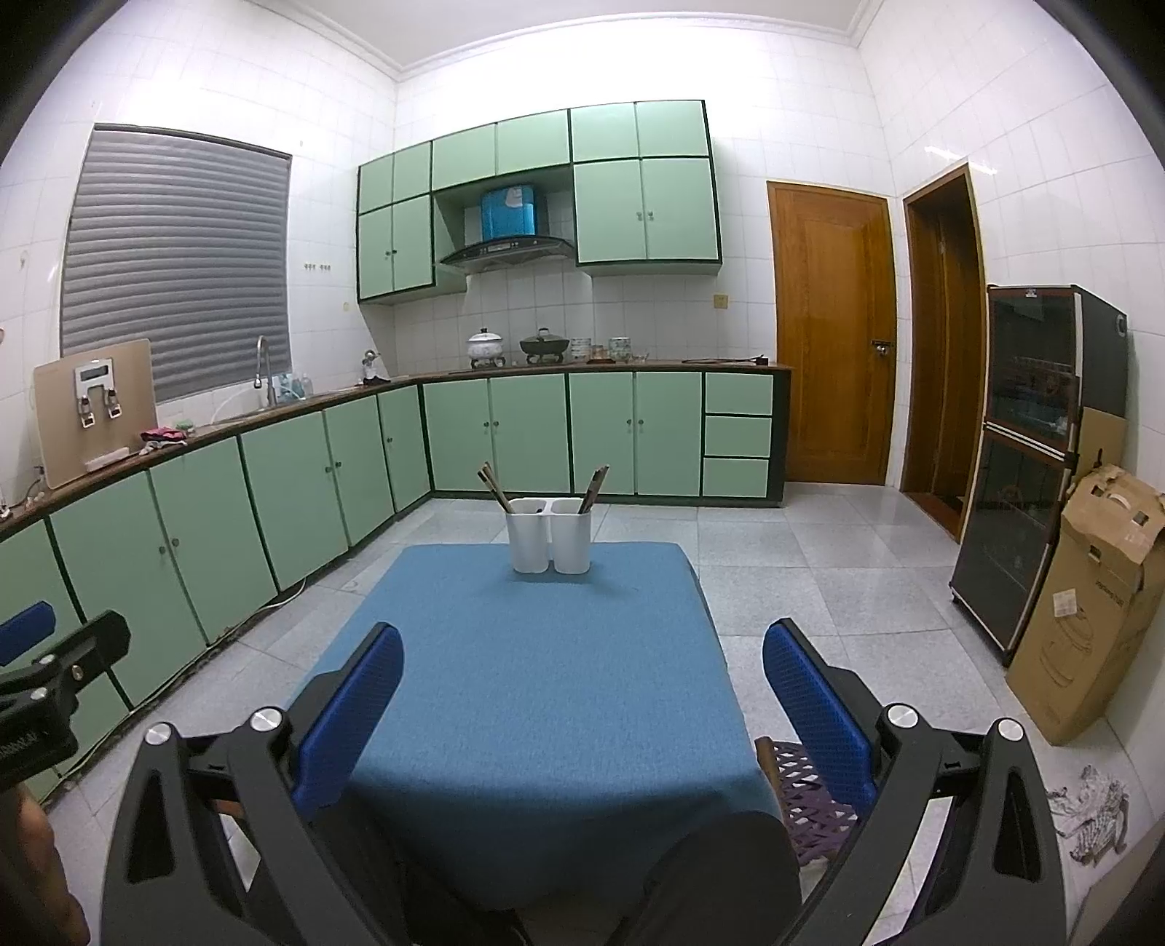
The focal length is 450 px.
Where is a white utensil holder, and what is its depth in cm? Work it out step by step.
Position in the image: (528, 530)
Edges: (526, 498), (527, 572)
Size in pixels = sqrt((527 - 526)^2 + (572 - 498)^2) = 74 px
Actual size: about 13.8 cm
Depth = focal length * actual size / size in pixels = 450 * 13.8 / 74 = 83.9 cm
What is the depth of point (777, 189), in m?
2.221
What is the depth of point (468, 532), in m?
2.282
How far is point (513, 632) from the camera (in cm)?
65.3
